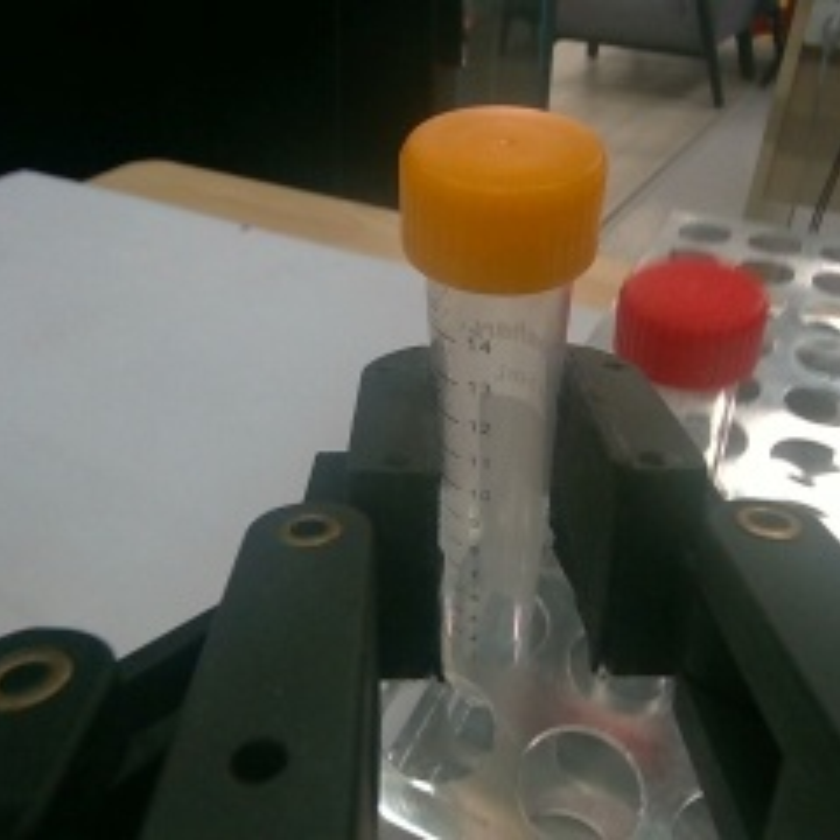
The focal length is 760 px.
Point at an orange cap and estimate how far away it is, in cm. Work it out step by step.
Position in the image: (498, 166)
Opposite edges: (400, 199), (600, 199)
Size in the image = 600 - 400 = 200 px
Physical size ≈ 1.8 cm
Depth = focal length × physical size / size in the image = 760 × 1.8 / 200 = 6.8 cm
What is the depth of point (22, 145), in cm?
98.0
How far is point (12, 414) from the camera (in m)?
0.309
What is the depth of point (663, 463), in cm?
7.5
